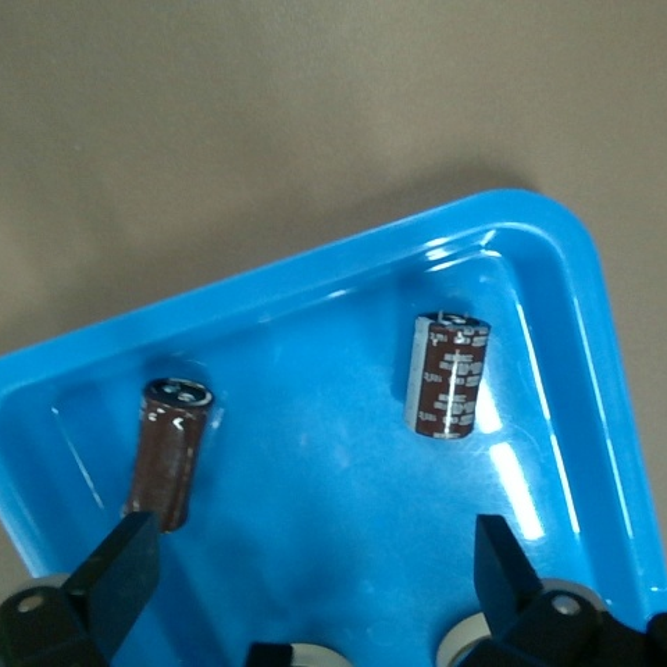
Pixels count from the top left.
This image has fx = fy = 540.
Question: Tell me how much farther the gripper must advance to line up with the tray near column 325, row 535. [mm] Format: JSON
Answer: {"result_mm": 90}

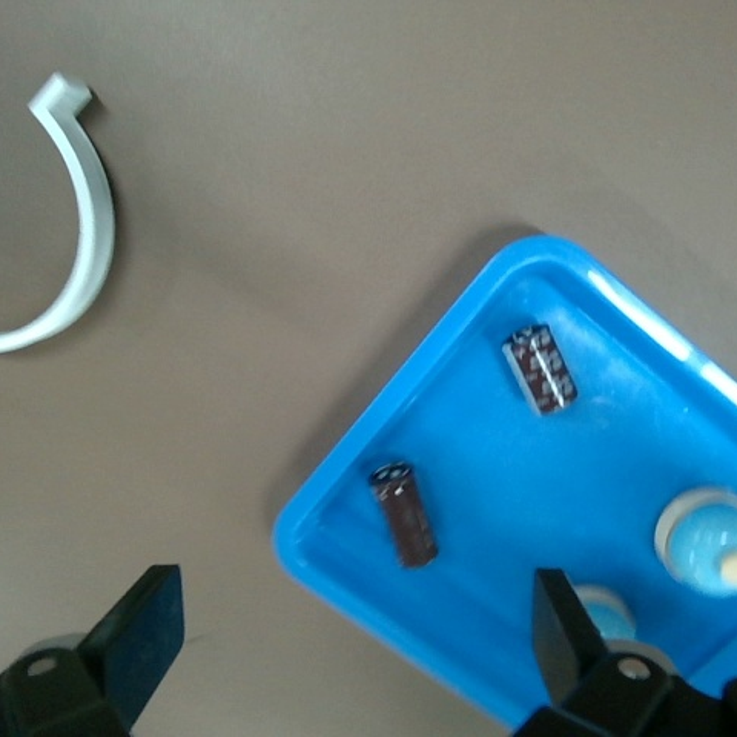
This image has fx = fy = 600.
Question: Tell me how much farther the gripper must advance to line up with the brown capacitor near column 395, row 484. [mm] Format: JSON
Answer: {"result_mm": 193}

